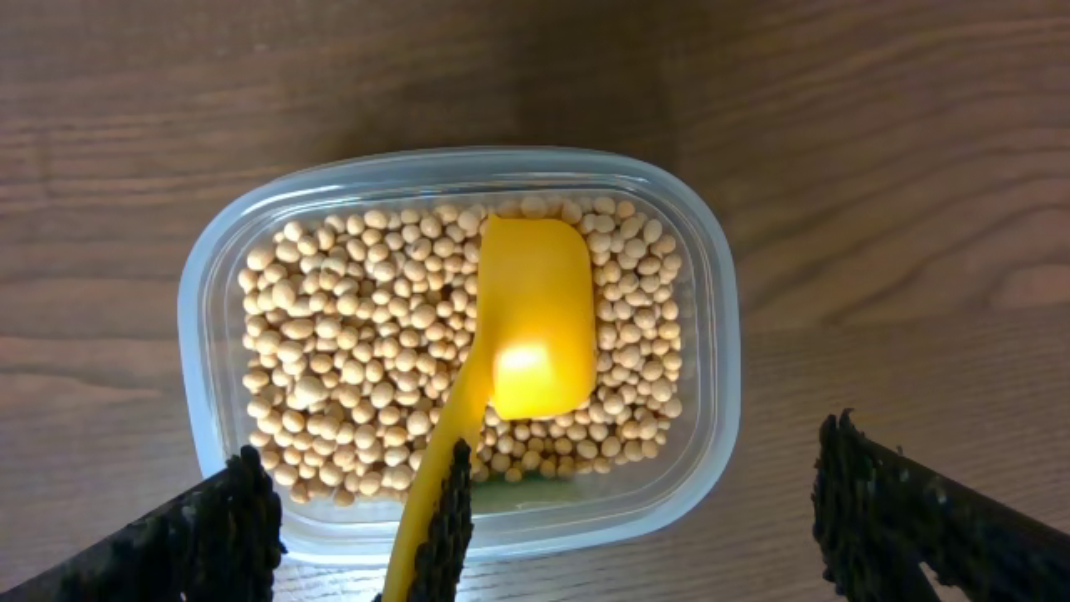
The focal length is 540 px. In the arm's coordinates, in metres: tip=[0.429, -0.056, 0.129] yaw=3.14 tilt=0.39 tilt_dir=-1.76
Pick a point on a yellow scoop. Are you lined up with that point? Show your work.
Yellow scoop: at (529, 365)
Where the gripper would land: (514, 409)
Offset right in the image ≈ 0.004 m
Offset up in the image ≈ 0.014 m
Image right, in the arm's axes = (cos(yaw), sin(yaw)) = (cos(3.14), sin(3.14)) = (-1.000, 0.002)
Image up, in the arm's axes = (-sin(yaw), cos(yaw)) = (-0.002, -1.000)
Move = offset right * image right + offset up * image up = 0.004 * (-1.000, 0.002) + 0.014 * (-0.002, -1.000) = (-0.004, -0.014) m
Goal = tip + move = (0.429, -0.056) + (-0.004, -0.014) = (0.425, -0.070) m
Distance to move = sqrt((-0.004)^2 + (-0.014)^2) = 0.015 m
Lined up (within 0.02 m)? 0.015 < 0.02, so yes
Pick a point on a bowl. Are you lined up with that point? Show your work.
Bowl: at (540, 517)
Where the gripper would land: (514, 409)
Offset right in the image ≈ 0.009 m
Offset up in the image ≈ -0.035 m
Image right, in the arm's axes = (cos(yaw), sin(yaw)) = (cos(3.14), sin(3.14)) = (-1.000, 0.002)
Image up, in the arm's axes = (-sin(yaw), cos(yaw)) = (-0.002, -1.000)
Move = offset right * image right + offset up * image up = 0.009 * (-1.000, 0.002) + (-0.035) * (-0.002, -1.000) = (-0.009, 0.035) m
Goal = tip + move = (0.429, -0.056) + (-0.009, 0.035) = (0.420, -0.021) m
Distance to move = sqrt((-0.009)^2 + 0.035^2) = 0.036 m
Lined up (within 0.02 m)? 0.036 >= 0.02, so no
